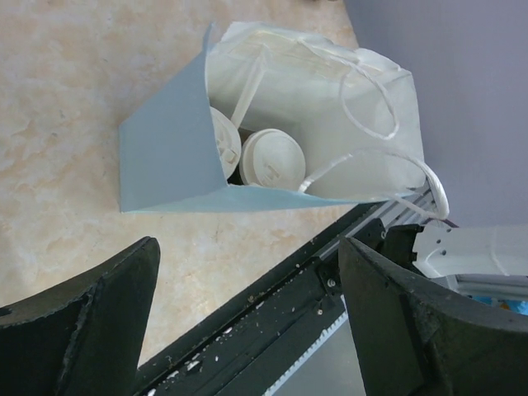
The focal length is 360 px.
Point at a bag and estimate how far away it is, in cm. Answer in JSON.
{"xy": [320, 91], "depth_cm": 38.5}
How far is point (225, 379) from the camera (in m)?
0.494
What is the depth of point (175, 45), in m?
0.503
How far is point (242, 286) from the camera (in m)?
0.528
